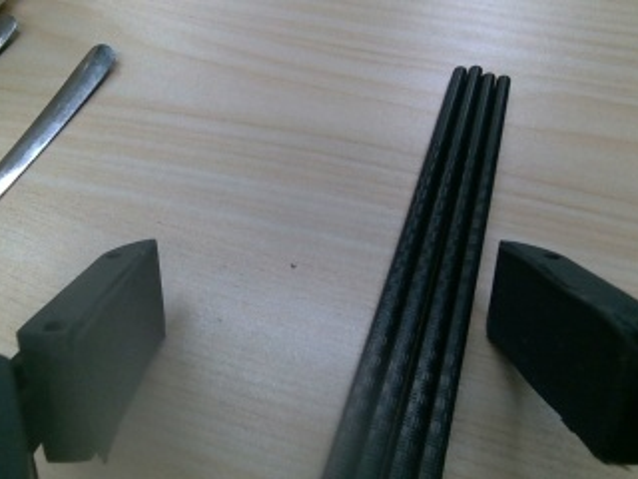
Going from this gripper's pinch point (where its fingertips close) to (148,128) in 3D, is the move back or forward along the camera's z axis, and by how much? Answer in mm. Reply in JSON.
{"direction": "forward", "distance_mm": 18}

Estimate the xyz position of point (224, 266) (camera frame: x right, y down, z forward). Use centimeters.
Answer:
(-2.4, 0.7, 11.0)

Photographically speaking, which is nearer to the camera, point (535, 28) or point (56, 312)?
point (56, 312)

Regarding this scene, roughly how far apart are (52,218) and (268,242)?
0.060 meters

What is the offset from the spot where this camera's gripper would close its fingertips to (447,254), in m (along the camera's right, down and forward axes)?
(0.032, -0.002, 0.001)

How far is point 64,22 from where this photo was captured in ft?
0.501

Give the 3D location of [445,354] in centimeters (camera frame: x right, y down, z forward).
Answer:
(2.9, 2.6, 10.1)

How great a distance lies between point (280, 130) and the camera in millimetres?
133

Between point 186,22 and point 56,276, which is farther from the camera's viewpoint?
point 186,22

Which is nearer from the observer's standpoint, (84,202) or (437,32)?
(84,202)

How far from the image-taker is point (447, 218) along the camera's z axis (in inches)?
4.68

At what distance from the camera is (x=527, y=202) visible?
0.125 m

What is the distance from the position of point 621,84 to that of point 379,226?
103 mm

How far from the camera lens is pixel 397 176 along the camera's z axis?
127 millimetres

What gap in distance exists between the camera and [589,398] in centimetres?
6.7

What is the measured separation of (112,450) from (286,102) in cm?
10.7

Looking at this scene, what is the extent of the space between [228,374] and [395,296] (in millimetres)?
44

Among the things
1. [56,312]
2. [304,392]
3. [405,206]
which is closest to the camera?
[56,312]

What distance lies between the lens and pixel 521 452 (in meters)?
0.094

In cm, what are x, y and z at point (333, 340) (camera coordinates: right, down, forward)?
(0.3, 2.4, 10.3)

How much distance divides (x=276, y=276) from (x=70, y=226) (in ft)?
0.190

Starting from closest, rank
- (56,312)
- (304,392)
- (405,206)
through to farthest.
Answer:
(56,312) → (304,392) → (405,206)

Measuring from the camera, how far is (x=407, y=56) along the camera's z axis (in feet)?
0.501

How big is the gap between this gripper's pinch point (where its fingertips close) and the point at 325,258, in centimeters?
0.2

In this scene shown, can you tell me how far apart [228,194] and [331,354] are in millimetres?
52

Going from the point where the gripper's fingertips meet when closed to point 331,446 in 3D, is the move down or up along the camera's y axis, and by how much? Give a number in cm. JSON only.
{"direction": "down", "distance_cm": 3.7}

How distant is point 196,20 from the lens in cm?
15.6
